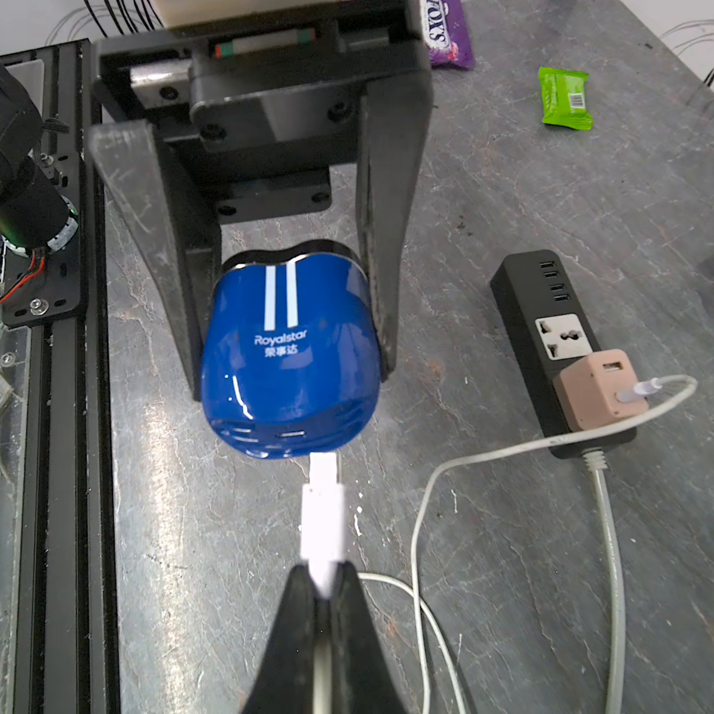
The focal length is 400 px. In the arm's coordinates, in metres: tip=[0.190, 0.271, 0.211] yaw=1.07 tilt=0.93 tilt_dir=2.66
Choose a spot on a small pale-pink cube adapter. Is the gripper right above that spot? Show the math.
Small pale-pink cube adapter: at (595, 385)
Where the gripper would land: (331, 575)
Offset right in the image ≈ 0.167 m
Offset up in the image ≈ 0.101 m
Image right, in the arm's axes = (cos(yaw), sin(yaw)) = (cos(1.07), sin(1.07)) = (0.480, 0.877)
Image up, in the arm's axes = (-sin(yaw), cos(yaw)) = (-0.877, 0.480)
Move = offset right × image right + offset up × image up = 0.167 × (0.480, 0.877) + 0.101 × (-0.877, 0.480) = (-0.008, 0.195) m
Target = tip + move = (0.190, 0.271) + (-0.008, 0.195) = (0.182, 0.466) m
Distance to move = √((-0.008)² + 0.195²) = 0.195 m
Lined up (within 0.02 m)? 0.195 ≥ 0.02, so no
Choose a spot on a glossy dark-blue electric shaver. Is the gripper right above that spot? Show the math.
Glossy dark-blue electric shaver: at (288, 346)
Where the gripper would land: (331, 575)
Offset right in the image ≈ -0.009 m
Offset up in the image ≈ 0.054 m
Image right, in the arm's axes = (cos(yaw), sin(yaw)) = (cos(1.07), sin(1.07)) = (0.480, 0.877)
Image up, in the arm's axes = (-sin(yaw), cos(yaw)) = (-0.877, 0.480)
Move = offset right × image right + offset up × image up = -0.009 × (0.480, 0.877) + 0.054 × (-0.877, 0.480) = (-0.052, 0.018) m
Target = tip + move = (0.190, 0.271) + (-0.052, 0.018) = (0.138, 0.289) m
Distance to move = √((-0.052)² + 0.018²) = 0.055 m
Lined up (within 0.02 m)? 0.055 ≥ 0.02, so no
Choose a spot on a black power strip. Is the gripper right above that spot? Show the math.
Black power strip: at (547, 334)
Where the gripper would land: (331, 575)
Offset right in the image ≈ 0.170 m
Offset up in the image ≈ 0.157 m
Image right, in the arm's axes = (cos(yaw), sin(yaw)) = (cos(1.07), sin(1.07)) = (0.480, 0.877)
Image up, in the arm's axes = (-sin(yaw), cos(yaw)) = (-0.877, 0.480)
Move = offset right × image right + offset up × image up = 0.170 × (0.480, 0.877) + 0.157 × (-0.877, 0.480) = (-0.056, 0.224) m
Target = tip + move = (0.190, 0.271) + (-0.056, 0.224) = (0.134, 0.495) m
Distance to move = √((-0.056)² + 0.224²) = 0.231 m
Lined up (within 0.02 m)? 0.231 ≥ 0.02, so no
